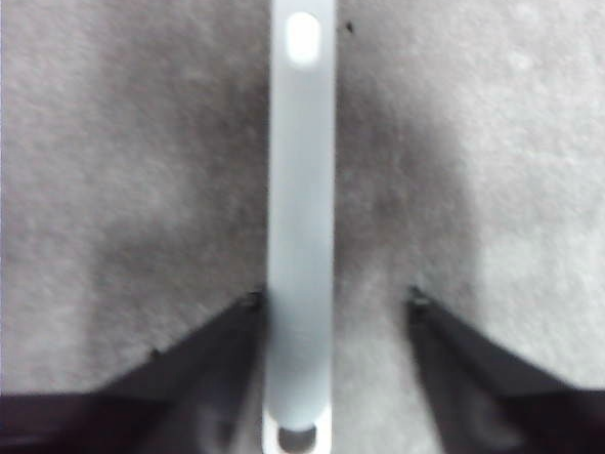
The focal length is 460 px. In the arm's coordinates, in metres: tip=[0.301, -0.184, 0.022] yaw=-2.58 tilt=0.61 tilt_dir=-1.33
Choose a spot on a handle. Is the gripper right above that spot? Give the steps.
Handle: at (302, 218)
Going straight down, the gripper lands at: (334, 302)
Error right in the picture ≈ -0.011 m
Error up in the picture ≈ 0.022 m
Picture right, in the arm's axes = (cos(yaw), sin(yaw)) = (cos(-2.58), sin(-2.58)) = (-0.846, -0.533)
Picture up, in the arm's axes = (-sin(yaw), cos(yaw)) = (0.533, -0.846)
Move = error right * picture right + error up * picture up = -0.011 * (-0.846, -0.533) + 0.022 * (0.533, -0.846) = (0.021, -0.013) m
Goal = tip + move = (0.301, -0.184) + (0.021, -0.013) = (0.322, -0.197) m
Distance to move = sqrt(0.021^2 + (-0.013)^2) = 0.025 m
Lined up (within 0.02 m)? 0.025 >= 0.02, so no
